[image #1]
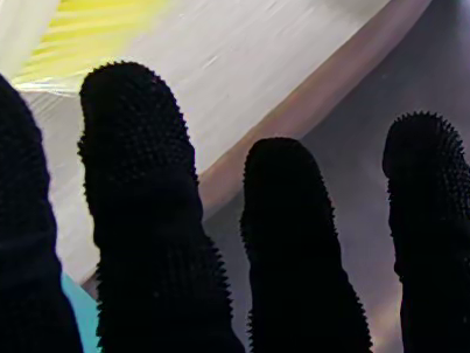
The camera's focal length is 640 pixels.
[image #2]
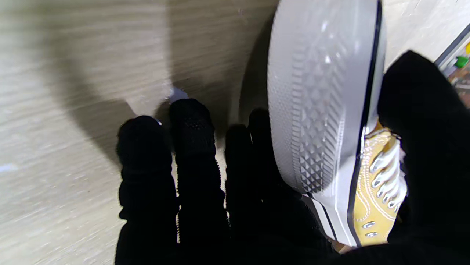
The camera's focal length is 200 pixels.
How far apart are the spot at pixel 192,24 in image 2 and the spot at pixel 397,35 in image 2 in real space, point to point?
10.5 in
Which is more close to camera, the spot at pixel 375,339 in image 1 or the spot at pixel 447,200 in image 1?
the spot at pixel 447,200 in image 1
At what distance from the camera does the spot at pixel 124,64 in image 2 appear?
2.8 in
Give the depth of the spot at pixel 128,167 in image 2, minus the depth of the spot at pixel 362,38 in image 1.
-18.5 in
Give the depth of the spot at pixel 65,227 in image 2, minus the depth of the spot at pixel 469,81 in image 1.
-17.0 in
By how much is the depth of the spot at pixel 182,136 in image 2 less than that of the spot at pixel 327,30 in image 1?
15.6 in
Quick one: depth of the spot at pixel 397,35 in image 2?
9.2 in
